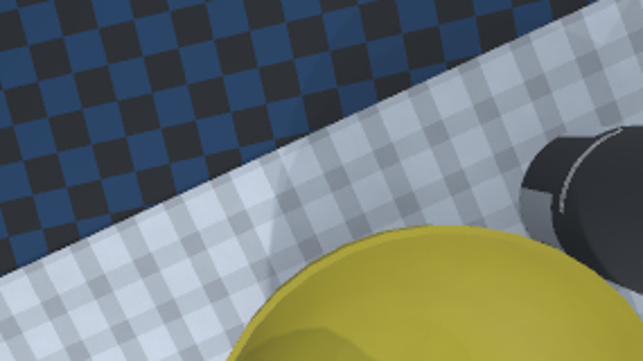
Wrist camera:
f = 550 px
Question: The surface at (558, 312) is how far from the surface at (409, 267) in meters?
Answer: 0.066

Question: Distance between the surface at (445, 359) and the surface at (567, 353) please
Use meters.
Answer: 0.054

Question: How far from the camera would you say the surface at (571, 125) is in meters?
Answer: 0.280

Question: Give me the range from the camera to the surface at (558, 312). Use meters.
Answer: 0.255

Question: How far is the surface at (409, 267) from where the picture was taken in meters?
Answer: 0.260

Question: how far away is the surface at (454, 7) from the camera in this shot
Use meters.
Answer: 0.271

Question: the surface at (567, 353) further than 0.4 metres from cam
Answer: no

